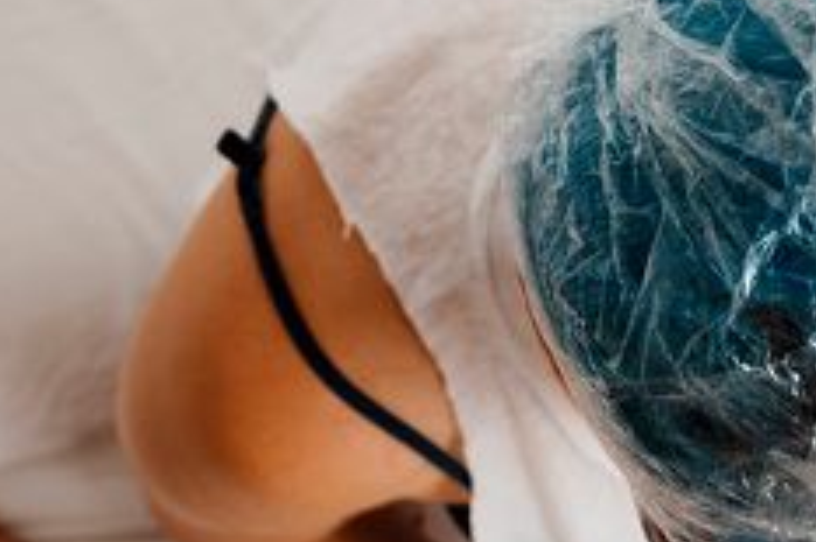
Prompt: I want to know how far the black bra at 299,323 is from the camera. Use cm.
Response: Maybe 69.9 centimetres.

